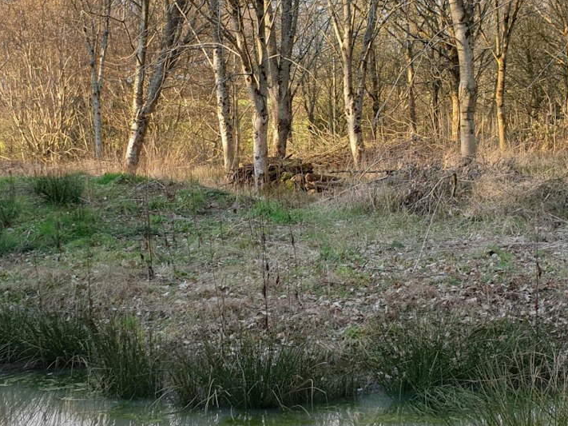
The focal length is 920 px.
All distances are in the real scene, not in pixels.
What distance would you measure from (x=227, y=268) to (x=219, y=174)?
29.9 feet

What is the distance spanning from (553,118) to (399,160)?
9821mm

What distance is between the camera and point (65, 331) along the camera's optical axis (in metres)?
7.94

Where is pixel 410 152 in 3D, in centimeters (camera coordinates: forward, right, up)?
(1697, 233, 113)

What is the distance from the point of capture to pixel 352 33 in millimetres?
19131

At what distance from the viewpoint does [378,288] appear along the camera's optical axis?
908cm

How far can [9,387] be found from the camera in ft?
25.1

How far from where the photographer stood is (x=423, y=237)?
1185 centimetres

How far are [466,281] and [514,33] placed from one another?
20.5m

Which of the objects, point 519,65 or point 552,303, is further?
point 519,65

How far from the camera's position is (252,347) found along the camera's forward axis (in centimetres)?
701

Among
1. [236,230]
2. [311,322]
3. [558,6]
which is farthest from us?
[558,6]

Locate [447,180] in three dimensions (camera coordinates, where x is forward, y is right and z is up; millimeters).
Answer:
(14245, 2533, 510)

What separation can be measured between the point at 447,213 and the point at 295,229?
2251 mm

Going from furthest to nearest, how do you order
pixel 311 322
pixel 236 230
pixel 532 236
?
pixel 236 230 > pixel 532 236 > pixel 311 322

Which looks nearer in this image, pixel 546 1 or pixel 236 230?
pixel 236 230

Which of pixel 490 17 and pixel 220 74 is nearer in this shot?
pixel 220 74

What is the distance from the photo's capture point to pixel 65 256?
11283 mm

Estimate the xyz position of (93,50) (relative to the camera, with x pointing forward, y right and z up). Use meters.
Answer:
(22.97, -4.81, 4.10)

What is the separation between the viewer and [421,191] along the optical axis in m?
14.4

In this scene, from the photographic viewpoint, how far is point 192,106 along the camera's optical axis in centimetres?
2952

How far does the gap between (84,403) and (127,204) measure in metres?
7.87

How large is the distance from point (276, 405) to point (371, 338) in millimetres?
1100
